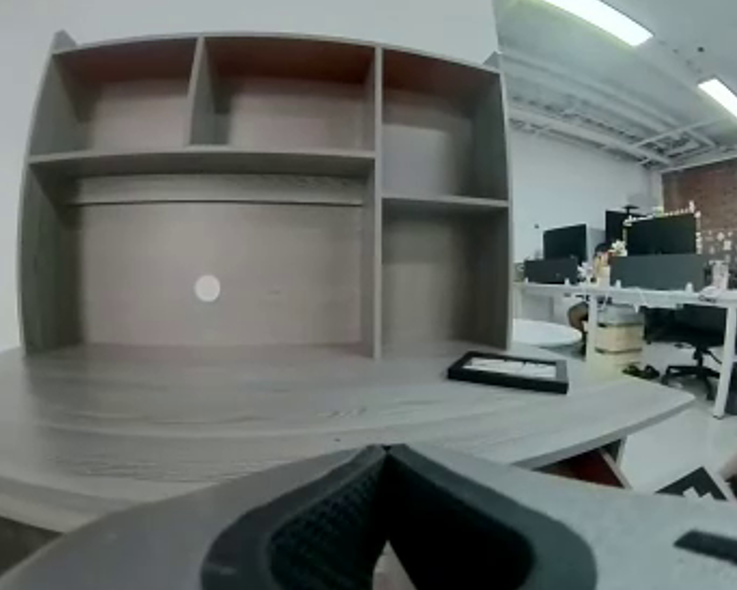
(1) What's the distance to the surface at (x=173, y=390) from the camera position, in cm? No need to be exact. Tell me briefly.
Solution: That's 36 centimetres.
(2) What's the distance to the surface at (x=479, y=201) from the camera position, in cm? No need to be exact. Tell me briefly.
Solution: That's 55 centimetres.
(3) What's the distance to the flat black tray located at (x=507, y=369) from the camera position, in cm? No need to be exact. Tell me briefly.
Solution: That's 42 centimetres.
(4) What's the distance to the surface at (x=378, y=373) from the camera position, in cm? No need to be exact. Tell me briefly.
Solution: That's 45 centimetres.
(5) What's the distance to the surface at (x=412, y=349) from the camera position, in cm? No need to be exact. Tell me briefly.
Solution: That's 59 centimetres.
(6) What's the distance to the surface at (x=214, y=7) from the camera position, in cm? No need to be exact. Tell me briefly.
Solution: That's 53 centimetres.
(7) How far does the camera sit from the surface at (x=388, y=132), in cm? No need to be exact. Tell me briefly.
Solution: It's about 64 centimetres away.
